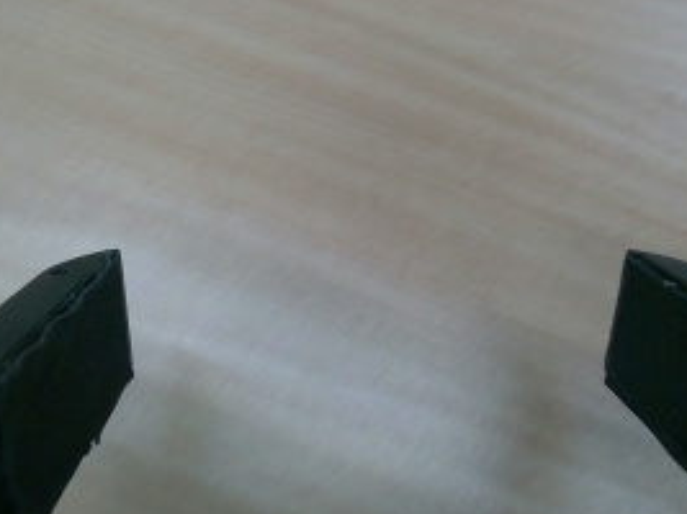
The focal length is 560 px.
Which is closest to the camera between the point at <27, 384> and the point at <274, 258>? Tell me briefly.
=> The point at <27, 384>, I think.
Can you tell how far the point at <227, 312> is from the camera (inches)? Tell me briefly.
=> Close to 4.7 in.
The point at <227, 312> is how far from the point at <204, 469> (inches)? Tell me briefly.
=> Just about 1.2 in.
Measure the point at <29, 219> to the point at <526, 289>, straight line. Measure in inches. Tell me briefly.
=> 4.5 in or so.
